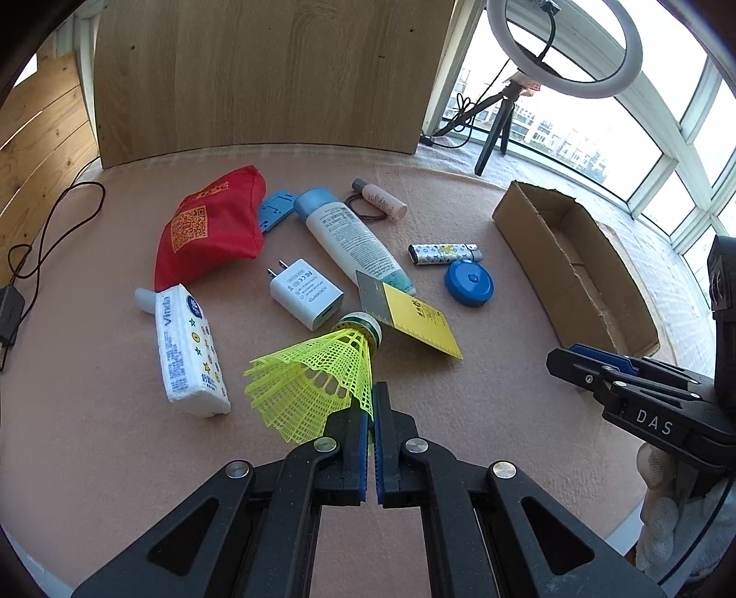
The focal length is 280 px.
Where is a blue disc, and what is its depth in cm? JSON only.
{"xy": [468, 281], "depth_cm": 25.0}
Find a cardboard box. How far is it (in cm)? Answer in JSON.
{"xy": [594, 304], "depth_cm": 20.3}
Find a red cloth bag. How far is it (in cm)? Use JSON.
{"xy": [213, 229], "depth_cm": 18.7}
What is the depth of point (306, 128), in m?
0.338
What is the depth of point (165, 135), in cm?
28.2
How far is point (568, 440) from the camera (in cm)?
19.8
